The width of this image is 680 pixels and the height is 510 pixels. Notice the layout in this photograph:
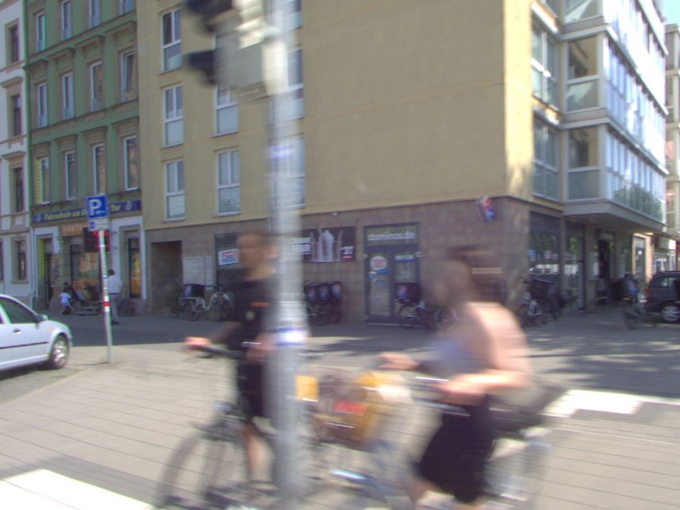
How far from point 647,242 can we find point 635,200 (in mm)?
10285

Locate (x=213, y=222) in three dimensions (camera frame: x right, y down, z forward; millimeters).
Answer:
(-4404, -1110, 20943)

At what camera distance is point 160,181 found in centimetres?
2288

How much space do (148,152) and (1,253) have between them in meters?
14.3

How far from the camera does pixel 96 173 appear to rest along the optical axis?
26.5 meters

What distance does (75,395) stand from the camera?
8.08 meters

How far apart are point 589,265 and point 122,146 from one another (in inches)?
758

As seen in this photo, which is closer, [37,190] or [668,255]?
[37,190]

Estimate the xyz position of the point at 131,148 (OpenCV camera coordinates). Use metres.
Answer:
(-8.52, -4.25, 25.09)

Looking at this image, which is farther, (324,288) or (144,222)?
(144,222)

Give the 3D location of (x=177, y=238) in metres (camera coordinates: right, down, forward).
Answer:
(-6.00, -0.56, 22.32)

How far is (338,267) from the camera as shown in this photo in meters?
17.2

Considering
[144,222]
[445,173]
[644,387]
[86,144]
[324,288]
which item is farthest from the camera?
[86,144]

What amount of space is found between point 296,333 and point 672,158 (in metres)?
32.9

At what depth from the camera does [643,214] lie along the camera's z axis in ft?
67.2

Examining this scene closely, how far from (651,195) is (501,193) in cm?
1214

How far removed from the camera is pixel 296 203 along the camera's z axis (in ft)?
9.58

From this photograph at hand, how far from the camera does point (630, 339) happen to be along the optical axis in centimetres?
1105

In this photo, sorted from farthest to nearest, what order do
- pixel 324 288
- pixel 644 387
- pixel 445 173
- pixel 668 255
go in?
pixel 668 255, pixel 324 288, pixel 445 173, pixel 644 387

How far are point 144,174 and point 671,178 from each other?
26625mm

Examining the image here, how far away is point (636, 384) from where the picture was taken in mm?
6892

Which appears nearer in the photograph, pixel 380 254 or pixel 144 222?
pixel 380 254

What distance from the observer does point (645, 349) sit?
9644 millimetres
